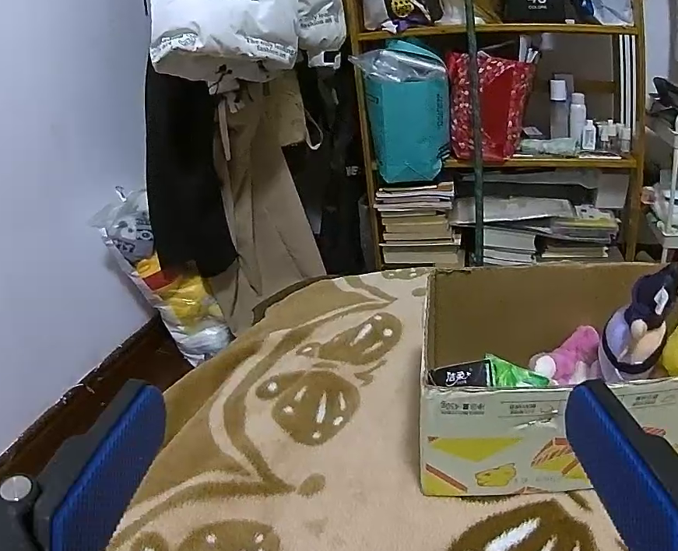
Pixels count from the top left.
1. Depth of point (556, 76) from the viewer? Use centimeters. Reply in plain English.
Point (556, 76) sits about 103.7 centimeters away.
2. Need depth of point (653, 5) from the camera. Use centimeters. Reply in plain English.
Point (653, 5) sits about 97.3 centimeters away.
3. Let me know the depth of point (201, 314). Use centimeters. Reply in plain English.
117.2 centimeters or so.
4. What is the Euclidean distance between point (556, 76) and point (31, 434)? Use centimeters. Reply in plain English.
Around 153.1 centimeters, point to point.
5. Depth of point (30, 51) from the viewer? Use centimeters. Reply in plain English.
Point (30, 51) sits about 83.5 centimeters away.
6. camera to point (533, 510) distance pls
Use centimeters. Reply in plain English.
Its depth is about 28.6 centimeters.
